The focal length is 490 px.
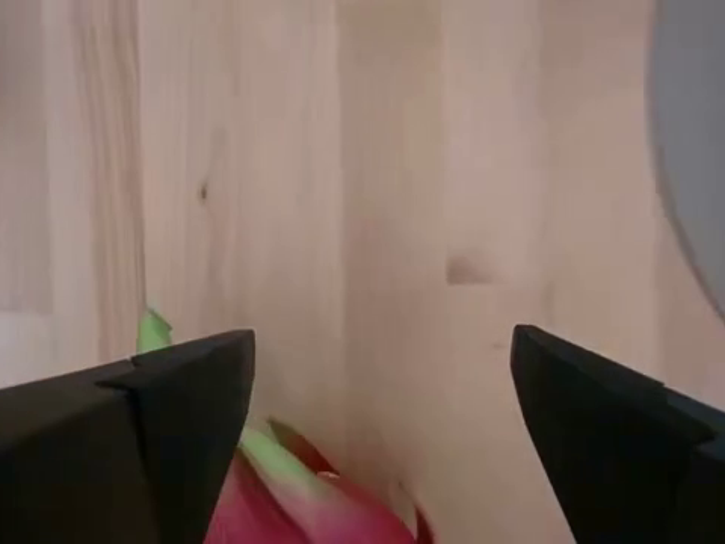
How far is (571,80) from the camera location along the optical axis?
0.735ft

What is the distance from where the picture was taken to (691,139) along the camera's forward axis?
22.5cm

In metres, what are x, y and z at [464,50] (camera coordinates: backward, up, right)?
(-0.223, 0.100, 0.046)

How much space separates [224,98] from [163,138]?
0.108ft

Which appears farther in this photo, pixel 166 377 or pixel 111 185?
pixel 111 185

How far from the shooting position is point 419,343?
224 mm

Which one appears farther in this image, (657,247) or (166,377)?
(657,247)

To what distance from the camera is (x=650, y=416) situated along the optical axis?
69mm

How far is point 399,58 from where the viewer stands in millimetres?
221

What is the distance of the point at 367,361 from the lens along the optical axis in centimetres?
22.3

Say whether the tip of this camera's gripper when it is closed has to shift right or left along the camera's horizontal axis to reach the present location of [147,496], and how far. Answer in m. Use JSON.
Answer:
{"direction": "left", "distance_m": 0.034}

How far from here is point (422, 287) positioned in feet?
0.733

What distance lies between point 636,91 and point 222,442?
22.9 cm

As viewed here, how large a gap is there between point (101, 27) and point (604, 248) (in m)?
0.251

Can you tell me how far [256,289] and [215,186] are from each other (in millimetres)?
50

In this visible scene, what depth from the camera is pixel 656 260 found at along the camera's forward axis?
22.7 cm

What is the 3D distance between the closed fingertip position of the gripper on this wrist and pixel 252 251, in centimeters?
12.5

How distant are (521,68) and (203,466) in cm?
21.0

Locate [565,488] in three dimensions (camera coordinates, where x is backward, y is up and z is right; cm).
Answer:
(-8.7, -3.8, 3.5)

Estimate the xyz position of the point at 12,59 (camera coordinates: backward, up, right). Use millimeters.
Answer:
(-214, 99, -163)

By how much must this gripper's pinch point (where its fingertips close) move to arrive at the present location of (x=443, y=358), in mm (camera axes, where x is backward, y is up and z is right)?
(-115, -21, 33)

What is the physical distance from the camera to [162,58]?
0.711 ft

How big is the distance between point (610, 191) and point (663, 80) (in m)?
0.055

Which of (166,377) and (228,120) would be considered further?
(228,120)

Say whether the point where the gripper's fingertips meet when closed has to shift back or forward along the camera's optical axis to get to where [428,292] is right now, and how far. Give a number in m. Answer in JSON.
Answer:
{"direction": "forward", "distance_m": 0.114}
